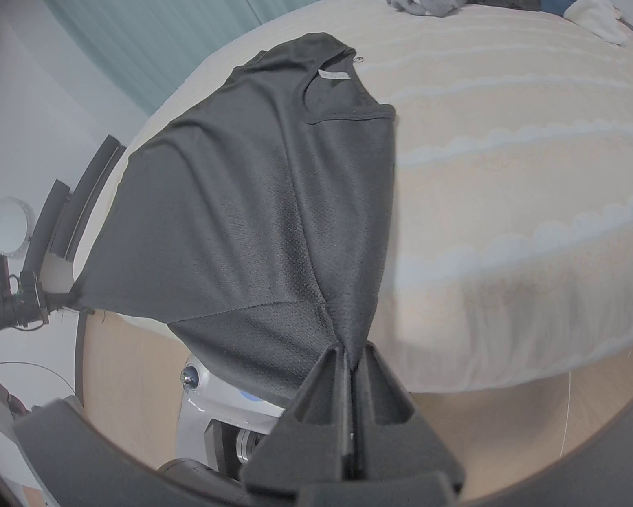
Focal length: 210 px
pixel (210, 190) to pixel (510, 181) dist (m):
0.23
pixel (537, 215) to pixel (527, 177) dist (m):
0.03
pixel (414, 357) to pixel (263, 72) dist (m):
0.38
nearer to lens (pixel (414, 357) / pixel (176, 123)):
pixel (414, 357)
